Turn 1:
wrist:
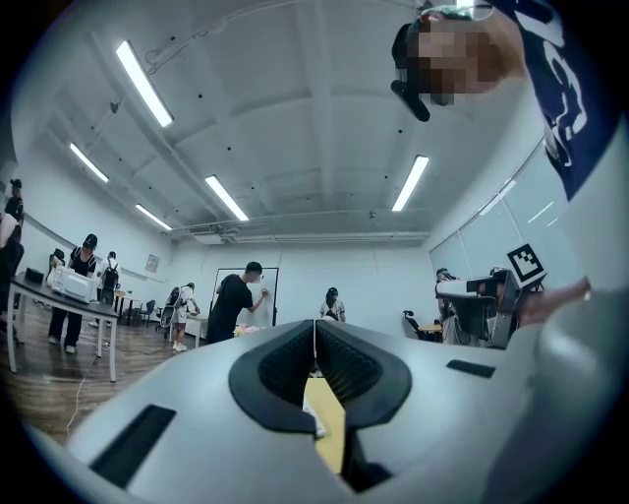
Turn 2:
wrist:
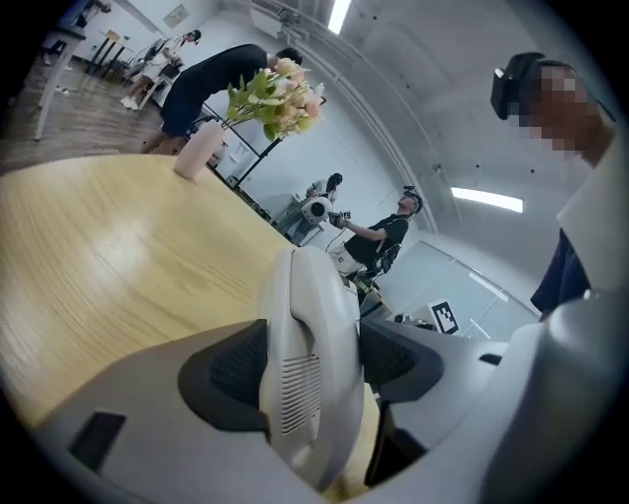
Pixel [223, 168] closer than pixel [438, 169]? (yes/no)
no
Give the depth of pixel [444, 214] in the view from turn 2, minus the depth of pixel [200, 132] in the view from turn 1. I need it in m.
1.37 m
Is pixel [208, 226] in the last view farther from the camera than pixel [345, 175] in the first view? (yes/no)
no
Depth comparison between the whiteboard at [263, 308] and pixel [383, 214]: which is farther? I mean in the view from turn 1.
pixel [383, 214]
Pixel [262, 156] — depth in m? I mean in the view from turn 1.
2.69 m
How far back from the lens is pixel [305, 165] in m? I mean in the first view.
2.97 m
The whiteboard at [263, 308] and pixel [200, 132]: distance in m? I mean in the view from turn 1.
3.22 m
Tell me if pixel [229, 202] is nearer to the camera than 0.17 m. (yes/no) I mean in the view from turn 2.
no
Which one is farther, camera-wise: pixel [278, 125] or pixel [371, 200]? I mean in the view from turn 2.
pixel [371, 200]
